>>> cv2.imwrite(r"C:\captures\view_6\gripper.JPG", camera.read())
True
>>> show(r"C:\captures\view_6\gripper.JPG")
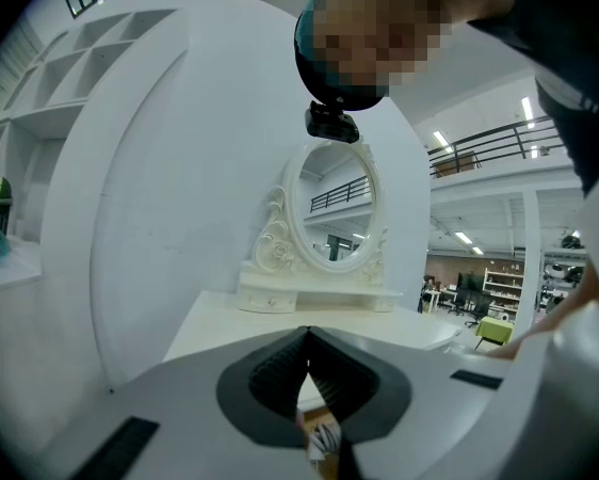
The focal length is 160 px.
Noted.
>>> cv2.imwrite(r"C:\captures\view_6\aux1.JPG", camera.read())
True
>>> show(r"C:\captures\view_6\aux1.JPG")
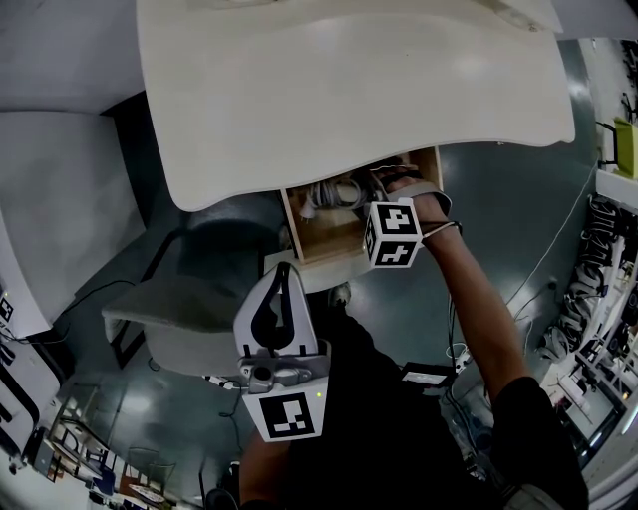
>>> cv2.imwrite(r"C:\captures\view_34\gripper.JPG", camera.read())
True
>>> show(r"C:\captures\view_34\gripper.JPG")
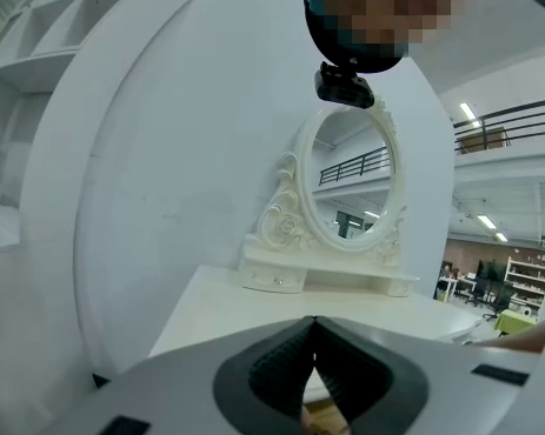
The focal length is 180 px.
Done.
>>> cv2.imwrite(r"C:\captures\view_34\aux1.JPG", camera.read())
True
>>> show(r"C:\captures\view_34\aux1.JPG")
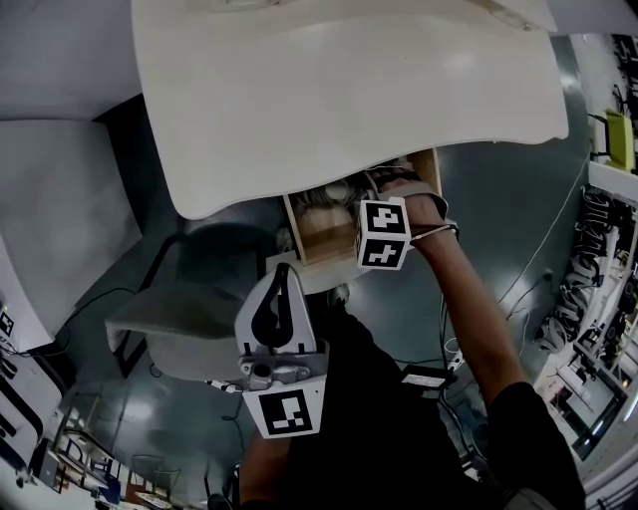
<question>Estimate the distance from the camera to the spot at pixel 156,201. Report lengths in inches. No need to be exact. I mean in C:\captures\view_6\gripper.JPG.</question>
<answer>18 inches</answer>
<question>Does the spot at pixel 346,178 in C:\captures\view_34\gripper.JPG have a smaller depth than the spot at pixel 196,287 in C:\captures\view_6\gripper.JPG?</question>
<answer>no</answer>
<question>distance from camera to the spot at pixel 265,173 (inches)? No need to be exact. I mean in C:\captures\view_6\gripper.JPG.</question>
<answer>23 inches</answer>
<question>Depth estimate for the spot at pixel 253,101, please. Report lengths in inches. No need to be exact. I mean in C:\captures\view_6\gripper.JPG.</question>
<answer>22 inches</answer>
